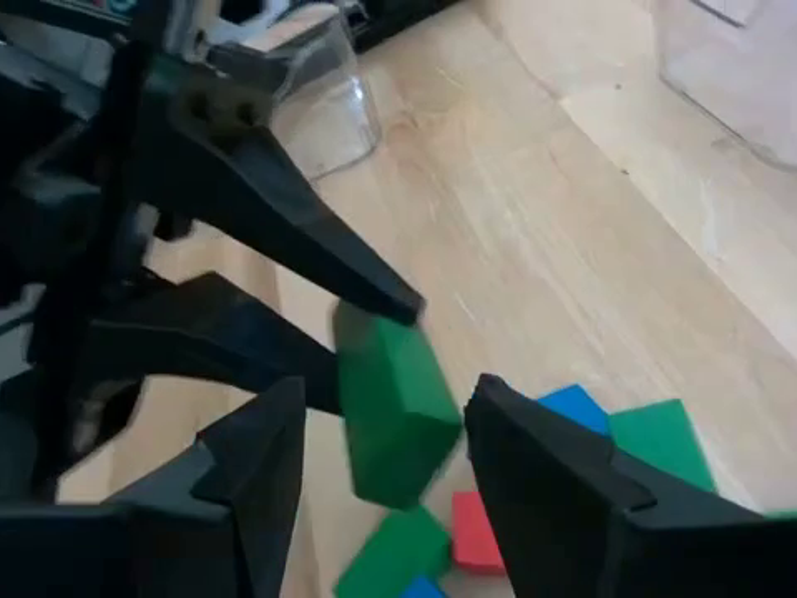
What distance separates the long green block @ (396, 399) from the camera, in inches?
about 4.5 inches
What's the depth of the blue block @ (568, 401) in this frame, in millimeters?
about 255 millimeters
